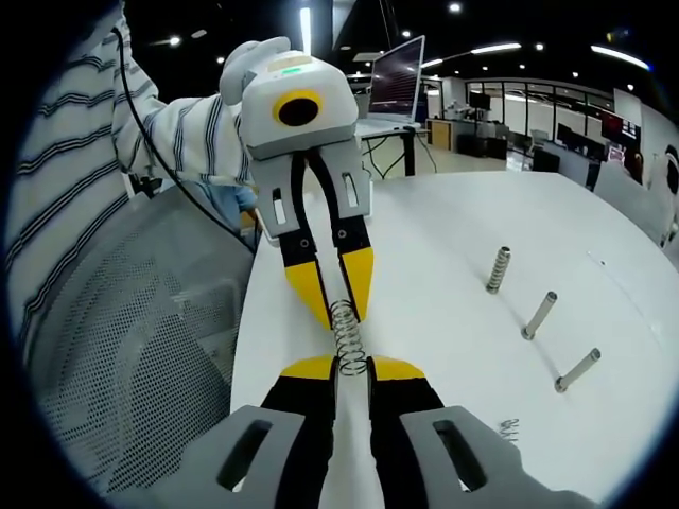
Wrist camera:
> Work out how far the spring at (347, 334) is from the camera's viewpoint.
136mm or so.
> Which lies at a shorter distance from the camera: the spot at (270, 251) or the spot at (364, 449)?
The spot at (364, 449) is closer.
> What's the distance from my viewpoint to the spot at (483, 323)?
I'd estimate 194mm.
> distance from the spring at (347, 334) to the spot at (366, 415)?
Close to 77mm.
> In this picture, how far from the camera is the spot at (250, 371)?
About 184mm from the camera.
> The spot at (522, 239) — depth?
Close to 296mm.
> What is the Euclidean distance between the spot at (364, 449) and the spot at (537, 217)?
505mm
